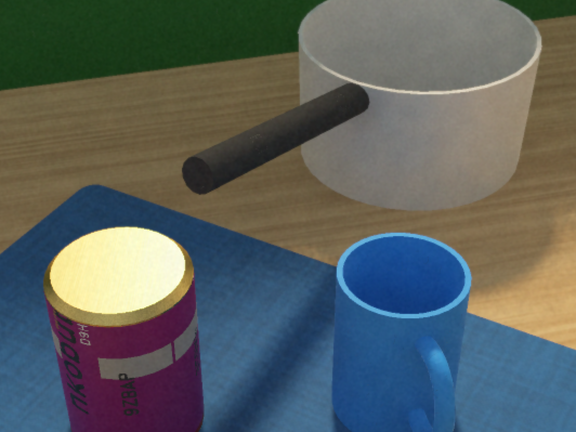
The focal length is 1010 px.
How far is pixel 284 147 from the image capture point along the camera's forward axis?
0.599m

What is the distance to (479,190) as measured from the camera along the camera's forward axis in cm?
72.2

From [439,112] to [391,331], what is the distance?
21.8 cm

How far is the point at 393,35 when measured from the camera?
817mm

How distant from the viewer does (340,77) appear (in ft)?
2.226

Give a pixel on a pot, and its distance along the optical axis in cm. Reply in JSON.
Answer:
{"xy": [398, 127], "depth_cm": 67.8}

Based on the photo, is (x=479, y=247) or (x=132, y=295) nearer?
(x=132, y=295)

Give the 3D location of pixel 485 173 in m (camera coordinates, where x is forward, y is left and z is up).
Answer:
(0.716, -0.138, 0.029)

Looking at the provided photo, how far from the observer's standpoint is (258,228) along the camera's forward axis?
0.702m

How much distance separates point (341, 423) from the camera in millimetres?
557

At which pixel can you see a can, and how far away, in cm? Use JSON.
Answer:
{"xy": [127, 344], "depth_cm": 47.3}

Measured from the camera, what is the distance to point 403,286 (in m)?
0.561

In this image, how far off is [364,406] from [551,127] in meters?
0.362

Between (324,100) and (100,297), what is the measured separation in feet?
0.750

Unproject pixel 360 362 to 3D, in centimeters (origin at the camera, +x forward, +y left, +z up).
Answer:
(51.8, -3.7, -7.5)

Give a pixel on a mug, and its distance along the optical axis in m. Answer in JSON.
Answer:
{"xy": [395, 344], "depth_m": 0.500}

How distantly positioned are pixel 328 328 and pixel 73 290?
19.2 cm

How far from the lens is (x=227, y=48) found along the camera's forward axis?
979mm
